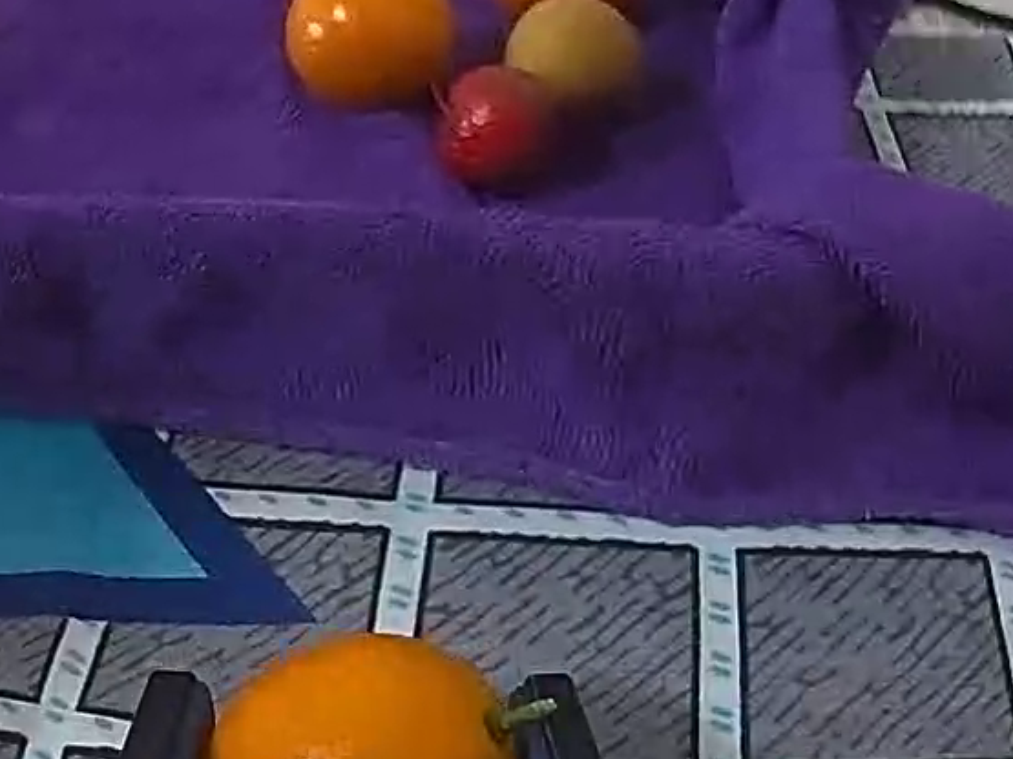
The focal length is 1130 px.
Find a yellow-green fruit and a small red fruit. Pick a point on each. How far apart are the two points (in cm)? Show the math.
Yellow-green fruit: pixel (566, 39), depth ≈ 20.1 cm
Small red fruit: pixel (495, 121), depth ≈ 19.1 cm
Offset across the image ≈ 2.5 cm
Depth offset = 20.1 − 19.1 = 1.0 cm
Distance = √(offset across the image² + depth offset²) = √(2.5² + 1.0²) = 2.7 cm
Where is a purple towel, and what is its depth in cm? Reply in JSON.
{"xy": [99, 203], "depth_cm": 15.6}
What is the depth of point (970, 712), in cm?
12.4
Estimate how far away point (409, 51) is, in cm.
21.0
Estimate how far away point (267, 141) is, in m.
0.22
